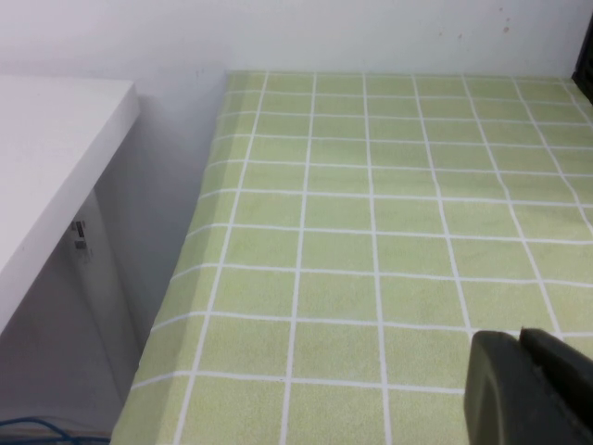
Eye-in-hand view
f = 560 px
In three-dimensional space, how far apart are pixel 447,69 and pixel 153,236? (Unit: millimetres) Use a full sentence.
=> The estimated distance from pixel 153,236 to pixel 447,69 is 397mm.
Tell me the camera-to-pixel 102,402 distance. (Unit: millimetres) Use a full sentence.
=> The range from the camera to pixel 102,402 is 851mm.
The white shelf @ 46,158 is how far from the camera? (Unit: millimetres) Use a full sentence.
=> Measured from the camera, the white shelf @ 46,158 is 455mm away.
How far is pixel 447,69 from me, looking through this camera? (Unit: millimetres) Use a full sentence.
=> From the viewpoint of this photo, pixel 447,69 is 565mm away.
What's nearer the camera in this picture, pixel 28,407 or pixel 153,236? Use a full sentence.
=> Comparing pixel 28,407 and pixel 153,236, the smaller distance from the camera belongs to pixel 153,236.
